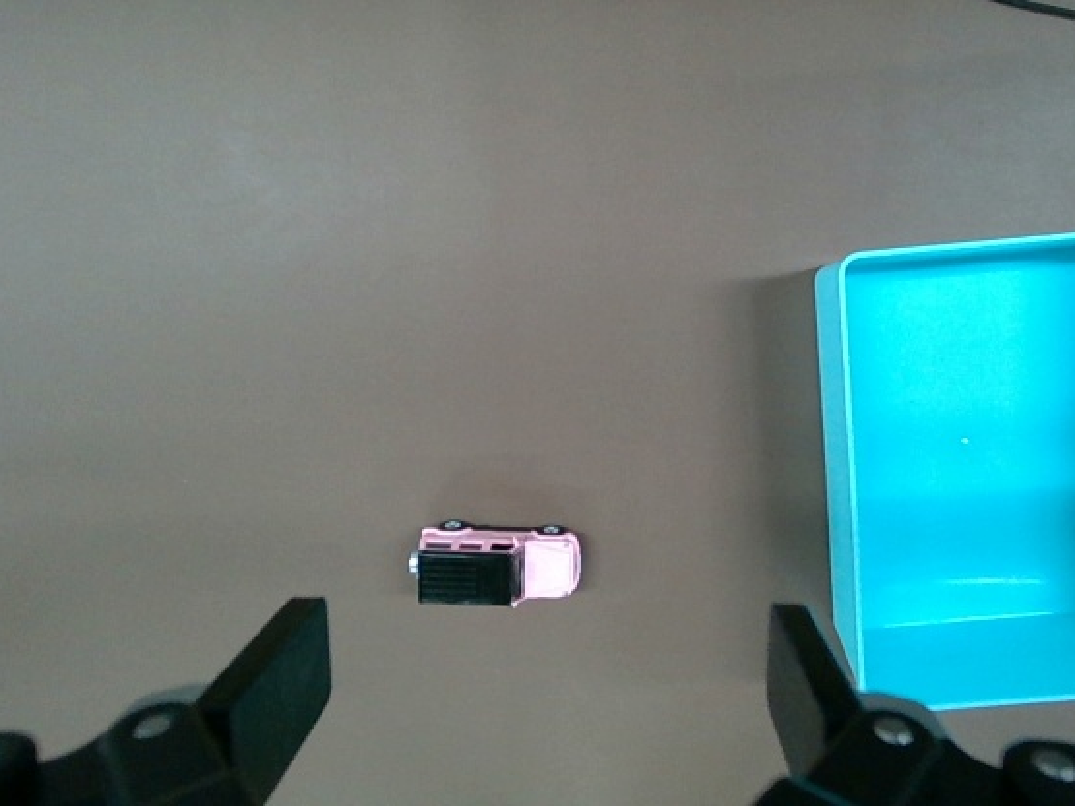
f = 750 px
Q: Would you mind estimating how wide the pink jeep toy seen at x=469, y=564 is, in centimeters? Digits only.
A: 6
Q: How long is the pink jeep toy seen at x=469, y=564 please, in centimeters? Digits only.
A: 13
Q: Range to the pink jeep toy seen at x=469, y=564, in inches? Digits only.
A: 22
